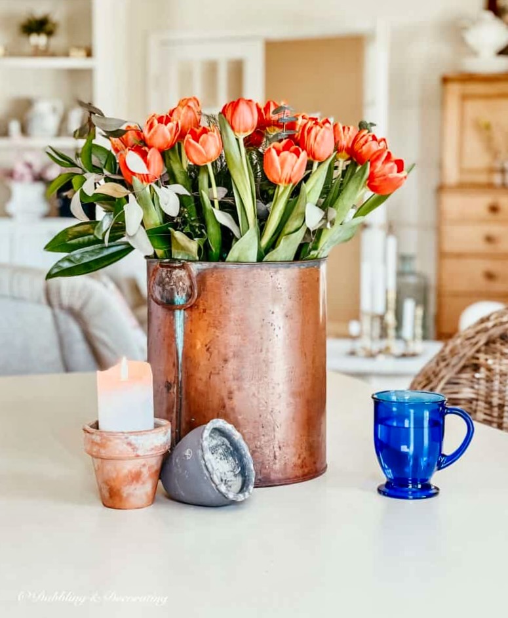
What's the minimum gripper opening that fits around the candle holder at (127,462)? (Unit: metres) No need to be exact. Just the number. 0.1
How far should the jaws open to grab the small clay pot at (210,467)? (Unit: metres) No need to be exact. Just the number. 0.1
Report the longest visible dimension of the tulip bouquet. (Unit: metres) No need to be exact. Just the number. 0.4
